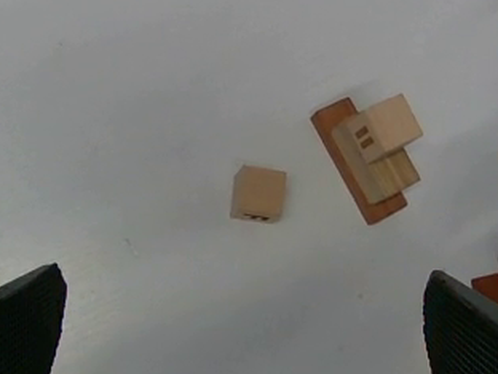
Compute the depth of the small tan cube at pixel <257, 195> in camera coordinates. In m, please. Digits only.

0.406

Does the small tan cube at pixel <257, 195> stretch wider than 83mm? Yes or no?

no

